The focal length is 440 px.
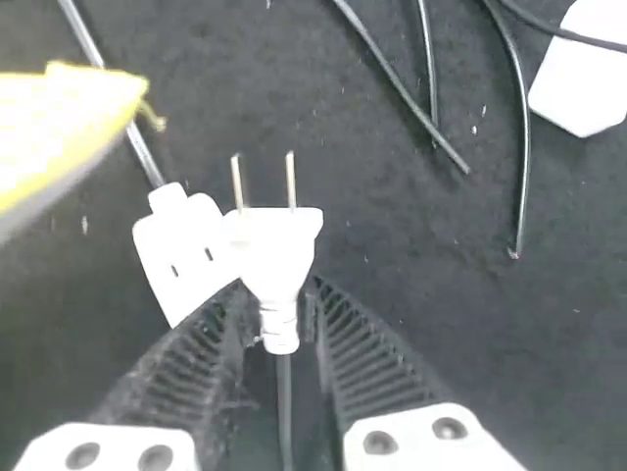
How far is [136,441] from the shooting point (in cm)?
6.9

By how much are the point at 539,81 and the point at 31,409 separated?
219 mm

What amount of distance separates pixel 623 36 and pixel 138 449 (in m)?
0.20

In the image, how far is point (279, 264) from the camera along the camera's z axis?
0.11m

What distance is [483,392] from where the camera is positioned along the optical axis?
0.17m

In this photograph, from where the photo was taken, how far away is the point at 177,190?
0.15m

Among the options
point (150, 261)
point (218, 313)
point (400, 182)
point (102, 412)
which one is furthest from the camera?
point (400, 182)

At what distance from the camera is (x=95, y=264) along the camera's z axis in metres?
0.16

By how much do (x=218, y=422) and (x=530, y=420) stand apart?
0.481 feet

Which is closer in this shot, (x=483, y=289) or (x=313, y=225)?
(x=313, y=225)

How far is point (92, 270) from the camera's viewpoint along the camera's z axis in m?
0.16

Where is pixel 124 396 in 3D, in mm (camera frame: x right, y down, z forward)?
(-33, 30, 80)

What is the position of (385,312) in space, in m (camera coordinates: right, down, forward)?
(0.029, 0.032, 0.170)

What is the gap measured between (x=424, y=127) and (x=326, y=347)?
0.10 metres

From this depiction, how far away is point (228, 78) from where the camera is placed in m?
0.16

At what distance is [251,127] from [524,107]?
0.345 feet

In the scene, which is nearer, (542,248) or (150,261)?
(150,261)

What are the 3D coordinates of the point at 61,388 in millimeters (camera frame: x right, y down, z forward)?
(-85, 55, 154)

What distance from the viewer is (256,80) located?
0.537 feet

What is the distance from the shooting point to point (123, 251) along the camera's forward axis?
0.16 m

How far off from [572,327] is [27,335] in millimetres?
204

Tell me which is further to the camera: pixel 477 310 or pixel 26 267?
pixel 477 310

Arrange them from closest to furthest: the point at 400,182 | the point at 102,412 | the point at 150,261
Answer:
1. the point at 102,412
2. the point at 150,261
3. the point at 400,182
